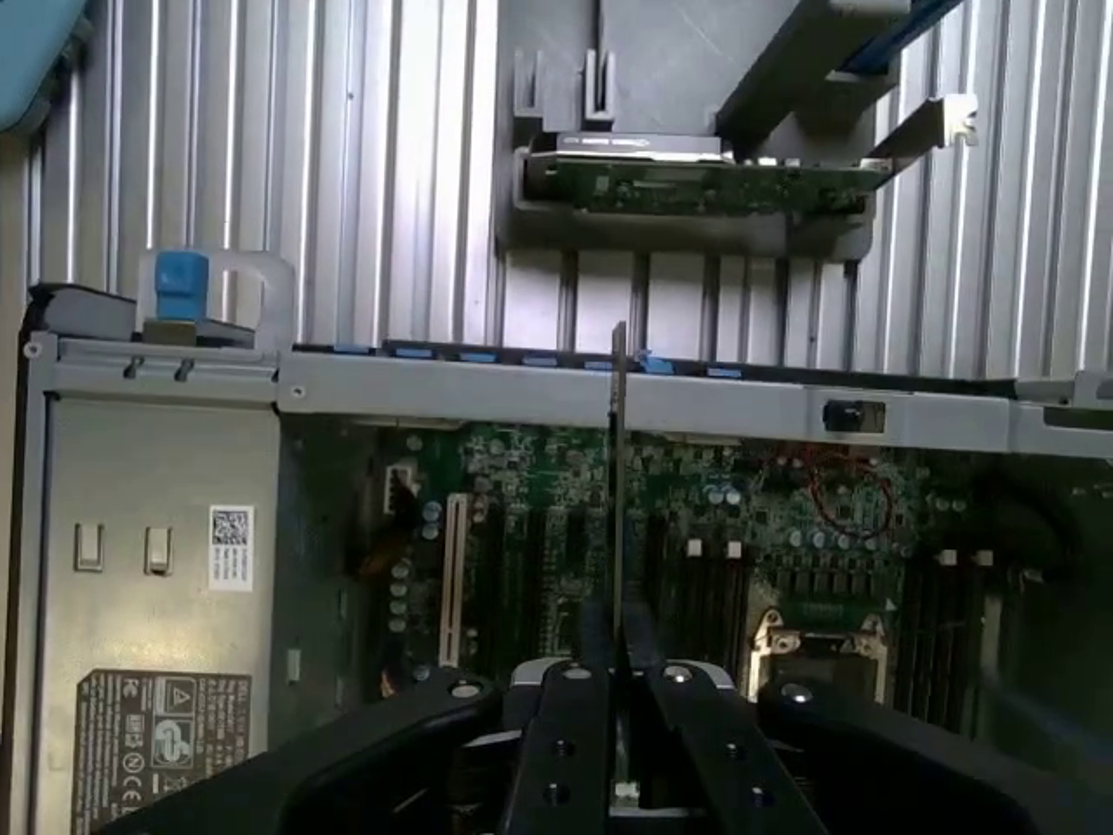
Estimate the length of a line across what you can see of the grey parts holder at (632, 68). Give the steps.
Physical size ≈ 20.6 cm
Opposite edges: (498, 118), (874, 130)
Apparent size = sqrt((874 - 498)^2 + (130 - 118)^2) = 376 px
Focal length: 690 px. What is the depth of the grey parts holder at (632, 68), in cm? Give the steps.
Distance from the camera = focal length * physical size / apparent size = 690 * 20.6 / 376 = 37.8 cm
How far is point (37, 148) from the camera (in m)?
0.35
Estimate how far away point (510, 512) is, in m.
0.36
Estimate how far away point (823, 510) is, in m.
0.36
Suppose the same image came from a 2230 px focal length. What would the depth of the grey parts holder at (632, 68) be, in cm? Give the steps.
Distance from the camera = focal length * physical size / apparent size = 2230 * 20.6 / 376 = 122.2 cm
